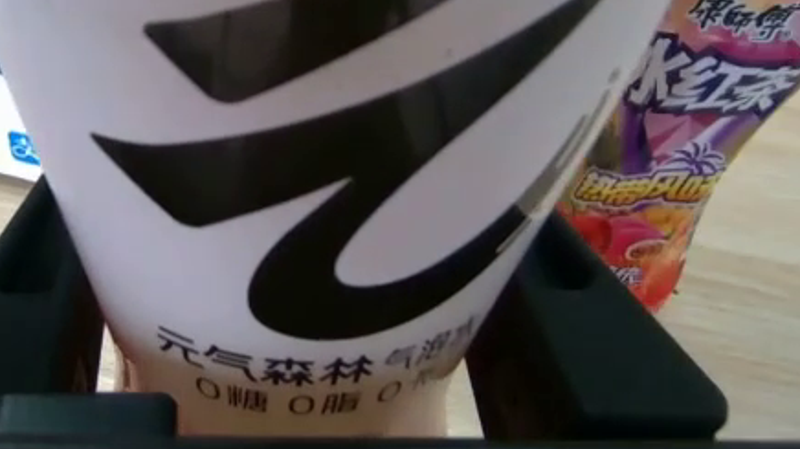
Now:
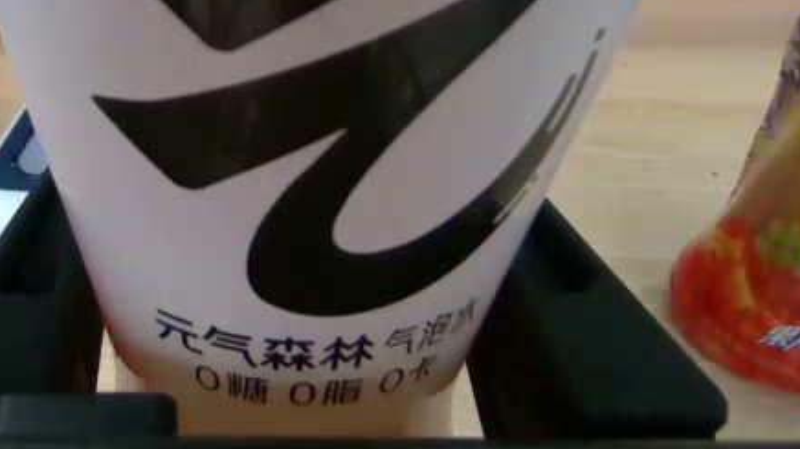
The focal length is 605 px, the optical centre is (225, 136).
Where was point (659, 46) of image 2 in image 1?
hidden
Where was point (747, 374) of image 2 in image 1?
hidden
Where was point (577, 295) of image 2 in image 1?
on the gripper
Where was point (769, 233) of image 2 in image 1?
hidden
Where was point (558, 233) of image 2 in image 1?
on the gripper
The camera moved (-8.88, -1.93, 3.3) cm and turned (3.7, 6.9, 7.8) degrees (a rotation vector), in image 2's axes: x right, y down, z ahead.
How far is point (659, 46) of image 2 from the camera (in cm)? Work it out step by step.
Same point in image 1: hidden, so can't triangulate
Estimated depth ≈ 43.8 cm
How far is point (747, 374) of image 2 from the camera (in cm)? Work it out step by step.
Same point in image 1: hidden, so can't triangulate
Estimated depth ≈ 22.4 cm
